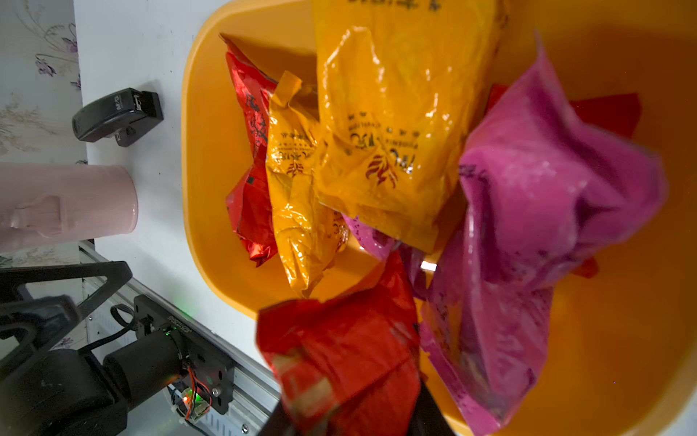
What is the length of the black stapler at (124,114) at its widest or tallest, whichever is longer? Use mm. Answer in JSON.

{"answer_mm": 104}

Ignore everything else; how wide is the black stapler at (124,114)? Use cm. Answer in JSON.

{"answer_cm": 6.2}

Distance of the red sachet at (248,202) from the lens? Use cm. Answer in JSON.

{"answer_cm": 15.4}

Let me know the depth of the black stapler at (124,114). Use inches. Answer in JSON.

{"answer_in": 10.0}

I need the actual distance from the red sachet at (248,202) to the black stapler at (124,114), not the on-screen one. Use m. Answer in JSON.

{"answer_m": 0.219}

